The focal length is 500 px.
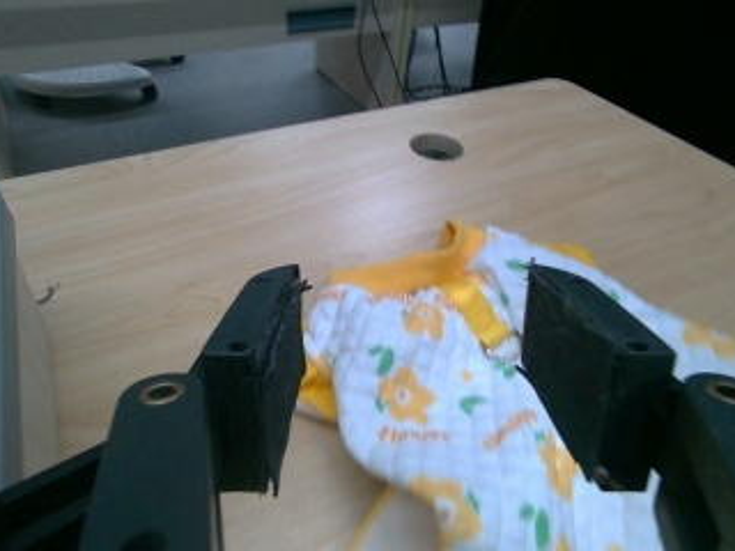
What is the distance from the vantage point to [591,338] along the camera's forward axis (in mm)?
75

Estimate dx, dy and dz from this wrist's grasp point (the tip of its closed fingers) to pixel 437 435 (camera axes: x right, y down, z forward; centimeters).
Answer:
(2.2, 6.2, 10.3)

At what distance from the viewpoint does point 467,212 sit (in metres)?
0.38

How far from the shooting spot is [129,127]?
59.25 inches

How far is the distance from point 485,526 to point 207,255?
235 mm

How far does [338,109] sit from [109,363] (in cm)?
156.7

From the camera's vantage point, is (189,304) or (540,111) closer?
(189,304)

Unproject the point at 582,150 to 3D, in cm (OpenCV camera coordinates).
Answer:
(20.3, -11.8, 47.2)

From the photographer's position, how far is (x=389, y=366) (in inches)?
9.38

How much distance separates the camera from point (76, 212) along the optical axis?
0.35 meters

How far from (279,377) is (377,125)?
42.8cm

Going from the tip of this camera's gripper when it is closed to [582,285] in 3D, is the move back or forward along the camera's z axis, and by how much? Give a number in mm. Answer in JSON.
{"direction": "back", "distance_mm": 25}

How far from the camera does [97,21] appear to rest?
44.19 inches

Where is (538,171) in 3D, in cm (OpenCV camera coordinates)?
(15.0, -9.2, 43.8)

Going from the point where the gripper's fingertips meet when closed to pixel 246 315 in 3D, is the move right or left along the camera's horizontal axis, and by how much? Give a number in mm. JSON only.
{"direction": "left", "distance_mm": 28}

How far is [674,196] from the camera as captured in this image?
0.42 metres

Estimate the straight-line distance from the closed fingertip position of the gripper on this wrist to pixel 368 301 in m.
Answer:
0.15

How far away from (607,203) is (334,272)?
0.24 meters

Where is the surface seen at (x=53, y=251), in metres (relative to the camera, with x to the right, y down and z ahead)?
(-0.203, -0.016, 0.319)

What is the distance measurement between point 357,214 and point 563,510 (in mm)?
239

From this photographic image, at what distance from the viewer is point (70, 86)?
4.890 feet

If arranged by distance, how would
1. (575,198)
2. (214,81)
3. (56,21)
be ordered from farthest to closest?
(214,81), (56,21), (575,198)

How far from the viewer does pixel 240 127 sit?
155.9cm

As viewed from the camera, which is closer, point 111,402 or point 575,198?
point 111,402

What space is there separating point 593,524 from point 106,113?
5.713 feet

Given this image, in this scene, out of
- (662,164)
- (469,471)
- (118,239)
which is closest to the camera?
(469,471)

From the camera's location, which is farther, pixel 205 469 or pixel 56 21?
pixel 56 21
